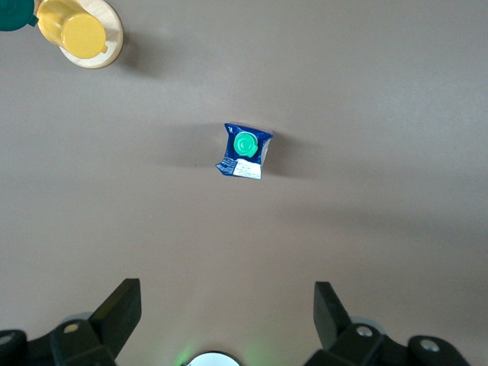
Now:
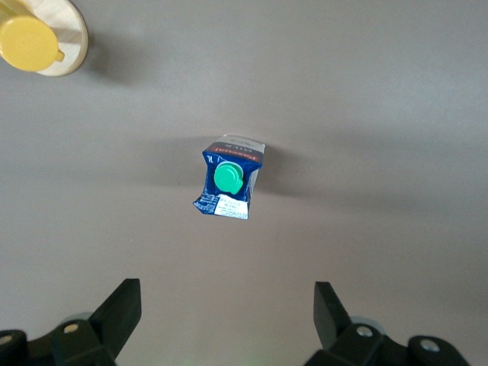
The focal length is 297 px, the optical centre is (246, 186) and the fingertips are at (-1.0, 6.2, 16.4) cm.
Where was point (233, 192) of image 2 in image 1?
[249, 155]
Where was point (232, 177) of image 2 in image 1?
[249, 143]
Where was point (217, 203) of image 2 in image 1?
[235, 166]
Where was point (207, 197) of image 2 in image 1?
[228, 160]
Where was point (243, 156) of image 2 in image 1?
[257, 129]
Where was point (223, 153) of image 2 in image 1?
[241, 126]
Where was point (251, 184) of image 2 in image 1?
[263, 153]
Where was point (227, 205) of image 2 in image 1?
[244, 167]
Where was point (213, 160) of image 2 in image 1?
[233, 130]
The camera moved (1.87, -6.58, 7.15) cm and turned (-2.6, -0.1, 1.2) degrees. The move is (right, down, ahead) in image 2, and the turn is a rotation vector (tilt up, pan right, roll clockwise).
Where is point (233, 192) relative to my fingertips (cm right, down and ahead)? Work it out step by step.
In image 1: (249, 155)
Lens distortion: small
Without the rotation = (249, 155) rotated by (2.6, 0.1, -1.2) degrees = (249, 141)
Disparity in y = 141 - 192 = -51 px
Pixels from centre = 141 - 186 = -45 px
Depth = (focal length * move down - pixels from centre * move ahead) / disparity = (297 * (-6.58) - (-45) * 7.15) / (-51) = (-1954.26 - (-321.75)) / (-51) = -1632.51 / (-51) = 32.0 cm
Right of the camera = (x - centre x) * depth / focal length = (233 - 246) * 32.0 / 297 = -1.4 cm
Down from the camera = (y - centre y) * depth / focal length = (192 - 186) * 32.0 / 297 = 0.6 cm
From the fingertips = (right, down, depth) - fingertips = (-1.4, 0.6, 32.0) - (-1.0, 6.2, 16.4) = (-0.4, -5.6, 15.6) cm
Between the fingers? no
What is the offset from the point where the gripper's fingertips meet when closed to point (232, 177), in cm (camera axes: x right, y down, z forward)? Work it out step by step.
In image 1: (249, 143)
Lens distortion: small
Without the rotation = (249, 143) rotated by (2.6, 0.1, -1.2) degrees = (248, 129)
Disparity in y = 129 - 177 = -48 px
Pixels from centre = 129 - 186 = -57 px
Depth = (focal length * move down - pixels from centre * move ahead) / disparity = (297 * (-6.58) - (-57) * 7.15) / (-48) = (-1954.26 - (-407.55)) / (-48) = -1546.71 / (-48) = 32.2 cm
Right of the camera = (x - centre x) * depth / focal length = (232 - 246) * 32.2 / 297 = -1.5 cm
Down from the camera = (y - centre y) * depth / focal length = (177 - 186) * 32.2 / 297 = -1.0 cm
From the fingertips = (right, down, depth) - fingertips = (-1.5, -1.0, 32.2) - (-1.0, 6.2, 16.4) = (-0.5, -7.2, 15.8) cm
Between the fingers? no
